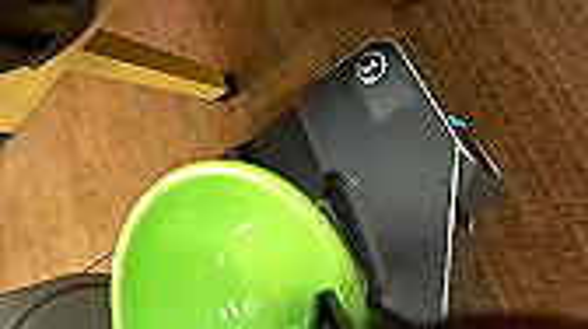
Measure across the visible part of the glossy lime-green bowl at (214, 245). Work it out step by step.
Actual size ≈ 10.1 cm
Endpoints: (120, 245), (341, 245)
Size in the image = 341 - 120 = 221 px
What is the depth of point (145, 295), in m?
0.148
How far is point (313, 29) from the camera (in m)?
0.918
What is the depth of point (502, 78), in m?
0.675
